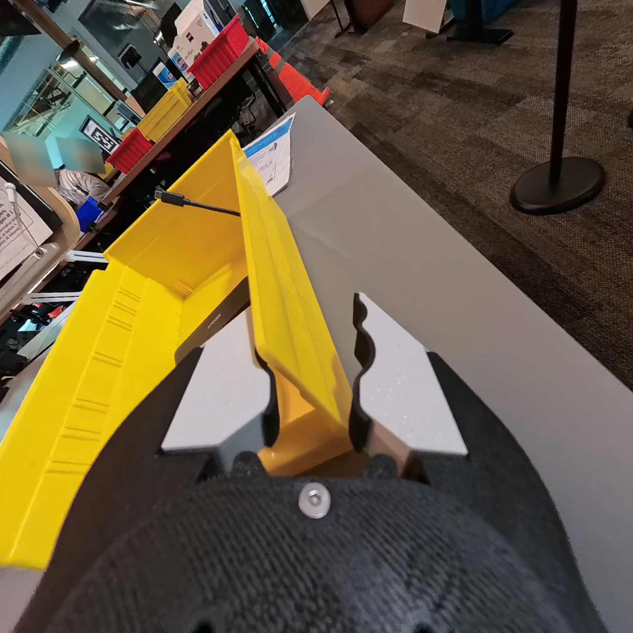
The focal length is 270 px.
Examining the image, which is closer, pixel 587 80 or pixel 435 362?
pixel 435 362

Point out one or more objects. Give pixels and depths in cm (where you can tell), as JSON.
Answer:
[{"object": "carpet", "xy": [479, 103], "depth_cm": 137.0}, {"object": "yellow bin", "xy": [284, 308]}, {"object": "usb cable", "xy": [192, 202]}]

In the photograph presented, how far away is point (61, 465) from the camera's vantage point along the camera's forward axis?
0.584 feet

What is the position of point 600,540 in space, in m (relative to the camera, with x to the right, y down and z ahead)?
(0.098, 0.078, 0.092)

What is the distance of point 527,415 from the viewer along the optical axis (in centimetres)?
11.9

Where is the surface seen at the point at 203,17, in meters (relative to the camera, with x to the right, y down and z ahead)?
(-0.620, -1.637, 1.453)

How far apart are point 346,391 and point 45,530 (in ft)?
0.639

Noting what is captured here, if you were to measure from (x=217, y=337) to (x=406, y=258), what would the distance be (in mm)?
154

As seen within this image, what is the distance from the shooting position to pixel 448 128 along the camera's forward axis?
4.630 feet

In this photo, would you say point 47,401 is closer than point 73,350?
Yes

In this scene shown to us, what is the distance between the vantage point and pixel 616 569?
87 millimetres

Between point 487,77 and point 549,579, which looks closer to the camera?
point 549,579

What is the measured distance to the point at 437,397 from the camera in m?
0.075

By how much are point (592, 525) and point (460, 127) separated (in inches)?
69.36

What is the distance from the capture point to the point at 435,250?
189mm

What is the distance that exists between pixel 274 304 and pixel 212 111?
1.844 m

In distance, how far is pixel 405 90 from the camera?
1.878 m

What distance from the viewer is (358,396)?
0.076 metres
